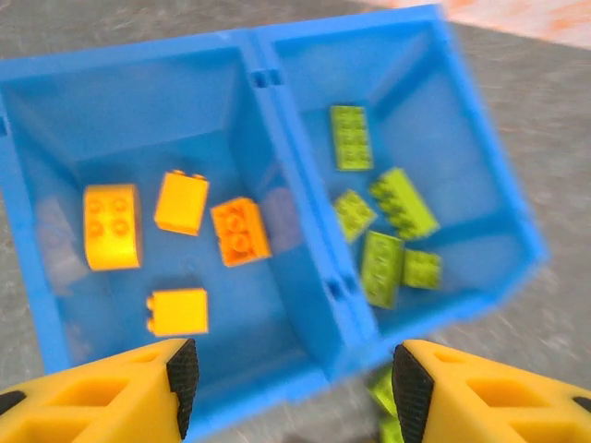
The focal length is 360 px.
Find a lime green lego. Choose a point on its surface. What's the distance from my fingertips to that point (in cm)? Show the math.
Where the fingertips would meet: pixel (295, 356), depth ≈ 9.4 cm
Lime green lego: pixel (349, 126), depth ≈ 34.5 cm
Forward = object depth − fingertip depth = 34.5 − 9.4 = 25.1 cm
Right of the fingertips ≈ 5.5 cm
Down from the fingertips ≈ -12.6 cm
Total distance = √(forward² + right² + down²) = √(25.1² + 5.5² + (-12.6)²) = 28.6 cm
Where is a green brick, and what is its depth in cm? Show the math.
Location: (382, 251)
Edge pixels: (377, 306), (385, 234)
Span in the image = √((385 − 377)² + (306 − 234)²) = 72 px
Physical span ≈ 6.4 cm
Distance from the camera = focal length × physical span / span in the image = 360 × 6.4 / 72 = 32.0 cm
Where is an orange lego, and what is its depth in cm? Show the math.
Location: (236, 217)
Edge pixels: (232, 200), (247, 261)
Span in the image = √((247 − 232)² + (261 − 200)²) = 63 px
Physical span ≈ 5.0 cm
Distance from the camera = focal length × physical span / span in the image = 360 × 5.0 / 63 = 28.6 cm
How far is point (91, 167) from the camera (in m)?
0.290
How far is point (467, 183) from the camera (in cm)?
28.4
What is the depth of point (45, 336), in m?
0.168
